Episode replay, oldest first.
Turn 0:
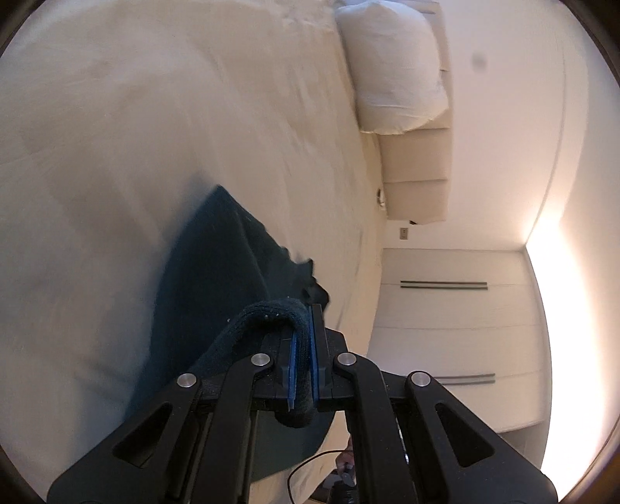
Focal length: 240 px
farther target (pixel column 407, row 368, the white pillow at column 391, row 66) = pixel column 407, row 368
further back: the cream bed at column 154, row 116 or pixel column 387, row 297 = pixel column 387, row 297
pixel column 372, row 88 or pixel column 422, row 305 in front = pixel column 372, row 88
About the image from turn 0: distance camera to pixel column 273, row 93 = 0.25 metres
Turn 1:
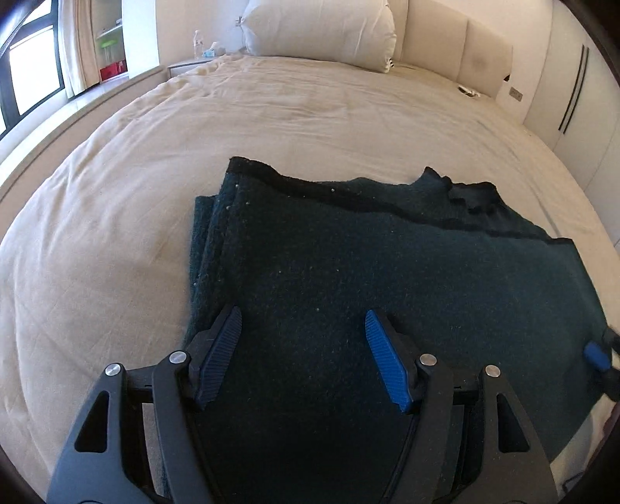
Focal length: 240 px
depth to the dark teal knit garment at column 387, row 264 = 0.15 metres
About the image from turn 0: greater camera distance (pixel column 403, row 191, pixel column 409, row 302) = pixel column 409, row 302
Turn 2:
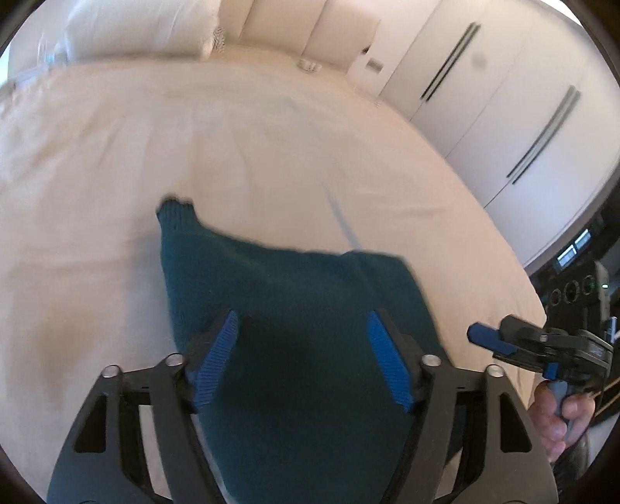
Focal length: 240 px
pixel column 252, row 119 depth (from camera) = 0.44 metres
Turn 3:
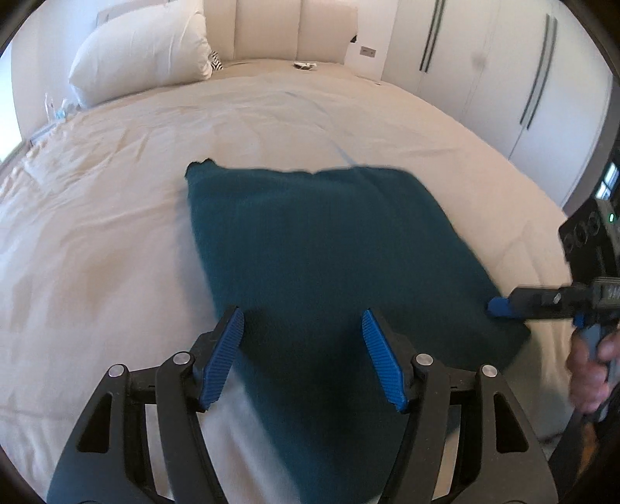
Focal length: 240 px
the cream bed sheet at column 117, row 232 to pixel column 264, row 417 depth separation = 0.09 metres
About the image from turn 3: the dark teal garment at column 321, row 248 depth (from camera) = 0.19 metres
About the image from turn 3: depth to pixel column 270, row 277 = 0.17 metres
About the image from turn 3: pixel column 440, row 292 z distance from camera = 0.18 metres
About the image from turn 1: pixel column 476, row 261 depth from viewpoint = 0.17 metres
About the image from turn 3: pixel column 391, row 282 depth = 0.18 metres
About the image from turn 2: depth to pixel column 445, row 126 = 1.75 metres
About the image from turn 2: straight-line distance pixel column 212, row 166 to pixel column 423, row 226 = 0.40 metres
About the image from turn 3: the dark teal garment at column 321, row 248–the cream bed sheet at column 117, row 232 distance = 0.22 metres
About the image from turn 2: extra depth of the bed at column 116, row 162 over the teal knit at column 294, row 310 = 0.03 metres
